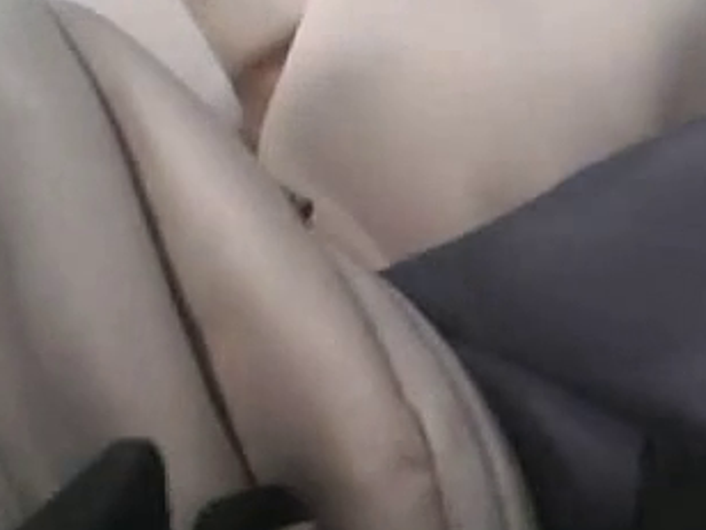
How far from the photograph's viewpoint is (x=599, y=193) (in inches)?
6.31

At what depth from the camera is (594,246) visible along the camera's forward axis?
156 mm

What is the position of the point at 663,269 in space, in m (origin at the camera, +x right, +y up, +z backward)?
(0.042, -0.001, -0.152)

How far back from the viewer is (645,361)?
147 mm

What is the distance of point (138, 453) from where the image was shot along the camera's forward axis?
4.45 inches

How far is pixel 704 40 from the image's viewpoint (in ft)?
0.682

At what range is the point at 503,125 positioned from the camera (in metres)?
0.208

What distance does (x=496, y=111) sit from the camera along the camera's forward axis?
0.685ft

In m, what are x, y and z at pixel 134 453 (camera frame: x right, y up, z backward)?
(-0.021, -0.018, -0.113)

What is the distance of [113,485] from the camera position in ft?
0.348

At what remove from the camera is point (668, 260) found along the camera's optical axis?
0.152 m
